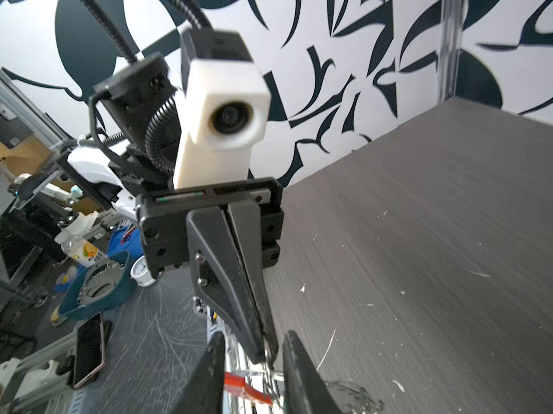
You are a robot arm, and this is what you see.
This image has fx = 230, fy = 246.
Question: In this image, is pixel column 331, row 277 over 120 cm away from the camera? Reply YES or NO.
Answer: NO

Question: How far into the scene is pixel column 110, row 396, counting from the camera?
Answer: Approximately 47.3 cm

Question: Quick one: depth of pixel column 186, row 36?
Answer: Approximately 9.6 cm

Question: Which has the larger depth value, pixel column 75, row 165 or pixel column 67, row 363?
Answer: Pixel column 67, row 363

